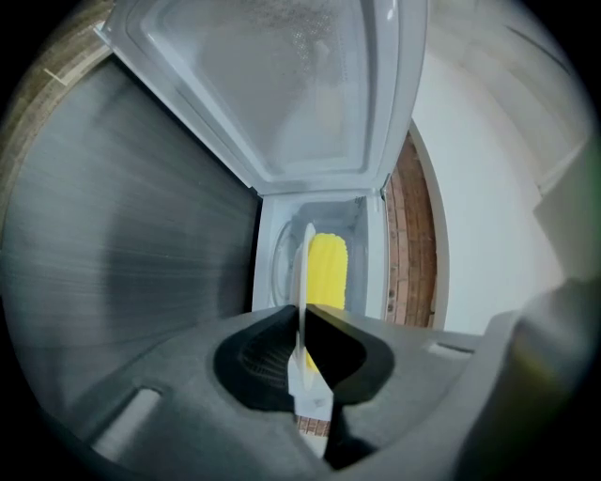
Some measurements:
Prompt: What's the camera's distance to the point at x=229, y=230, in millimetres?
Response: That's 218 millimetres.

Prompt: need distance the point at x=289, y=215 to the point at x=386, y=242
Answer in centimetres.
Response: Straight line: 22.1 centimetres.

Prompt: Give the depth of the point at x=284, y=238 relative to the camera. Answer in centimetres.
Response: The camera is 30.2 centimetres from the point at x=284, y=238.

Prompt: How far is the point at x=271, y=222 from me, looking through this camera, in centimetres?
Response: About 27.3 centimetres from the camera.

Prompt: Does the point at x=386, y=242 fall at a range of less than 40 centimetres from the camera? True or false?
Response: true

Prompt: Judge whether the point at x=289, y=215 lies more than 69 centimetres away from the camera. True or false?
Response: false

